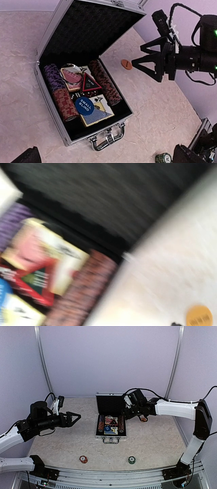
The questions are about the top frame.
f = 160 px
I need to know which of the orange disc near column 126, row 64 and the point at column 11, row 146 is farther from the camera. Answer in a sentence. -> That would be the orange disc near column 126, row 64.
Depth check: is the point at column 182, row 50 in front of the point at column 145, row 85 from the camera's point of view? (yes/no) -> yes
How far away from the viewer does the point at column 185, row 133 sit? Tell me briefly. -> Estimated at 56.5 centimeters.
